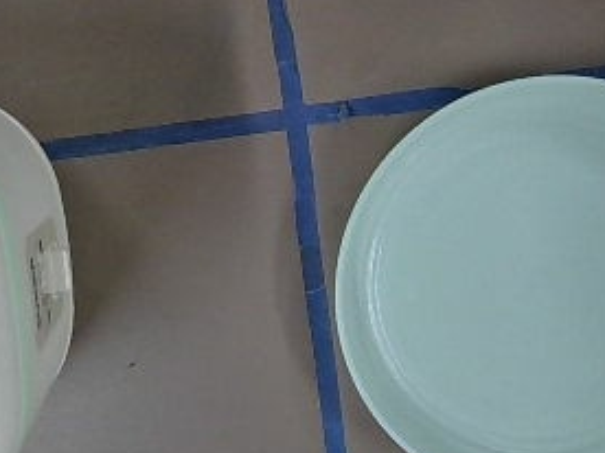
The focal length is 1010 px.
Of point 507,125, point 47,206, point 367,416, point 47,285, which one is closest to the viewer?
point 47,285

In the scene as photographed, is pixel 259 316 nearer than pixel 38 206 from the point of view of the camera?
No

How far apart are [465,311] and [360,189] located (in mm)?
77

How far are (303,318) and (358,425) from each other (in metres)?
0.061

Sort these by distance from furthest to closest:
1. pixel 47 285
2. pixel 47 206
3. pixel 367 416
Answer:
pixel 367 416, pixel 47 206, pixel 47 285

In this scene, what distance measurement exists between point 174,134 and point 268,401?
14.0cm

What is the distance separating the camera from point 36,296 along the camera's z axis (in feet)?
1.218

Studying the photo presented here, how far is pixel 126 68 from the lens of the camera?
47.7 centimetres

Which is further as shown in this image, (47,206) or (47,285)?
(47,206)

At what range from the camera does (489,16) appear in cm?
48.1

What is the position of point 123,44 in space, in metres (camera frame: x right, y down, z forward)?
(-0.085, -0.087, 0.475)

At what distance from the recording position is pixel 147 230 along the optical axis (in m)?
0.490

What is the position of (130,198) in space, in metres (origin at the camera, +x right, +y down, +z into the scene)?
(-0.083, -0.014, 0.487)

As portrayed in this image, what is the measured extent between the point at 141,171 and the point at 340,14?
0.122m

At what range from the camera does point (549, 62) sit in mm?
486

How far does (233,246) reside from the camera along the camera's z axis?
49.4cm

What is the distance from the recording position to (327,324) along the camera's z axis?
503 millimetres

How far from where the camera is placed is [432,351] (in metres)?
0.497

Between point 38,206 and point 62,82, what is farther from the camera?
point 62,82

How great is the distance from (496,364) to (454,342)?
23 mm

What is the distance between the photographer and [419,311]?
1.616 feet

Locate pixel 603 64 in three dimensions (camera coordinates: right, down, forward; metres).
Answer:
(0.143, -0.078, 0.488)

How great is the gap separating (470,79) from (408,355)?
136 millimetres
